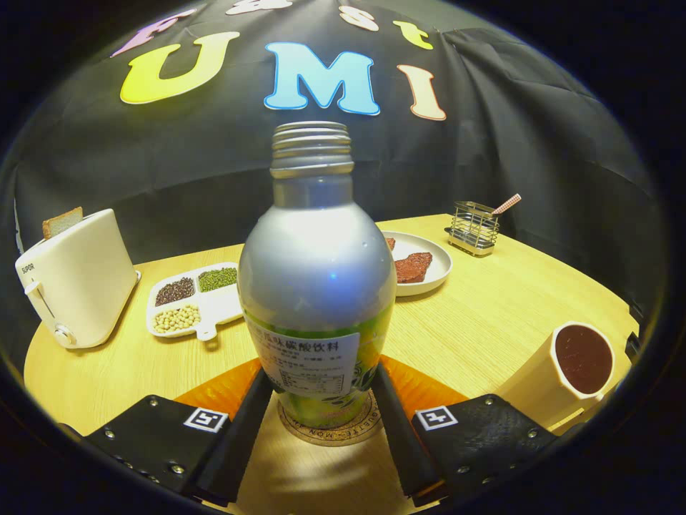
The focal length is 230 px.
What is the depth value of the round cork coaster at (331, 435)? (Unit: mm) A rough figure will do. 112 mm
Estimate how far from the lens point (257, 305) is. (Unit: mm) A rough figure will do. 73 mm
What is the distance between the round cork coaster at (331, 435) and the wooden table at (501, 315), measured point to point? (Unit: mm) A rough figure will do. 259 mm
If I'm looking through this camera, how far away is the wooden table at (501, 315)? (Unit: mm) A rough figure will do. 247 mm
Work out how far point (210, 242) is from the camera's viewpoint. (Unit: mm) A rough figure will do. 472 mm
Judging from the image, how far is point (209, 257) from point (210, 242)? (Unit: mm) A rough figure will do. 92 mm
Depth of point (148, 272) from the viewer? (Unit: mm) A rough figure will do. 335 mm
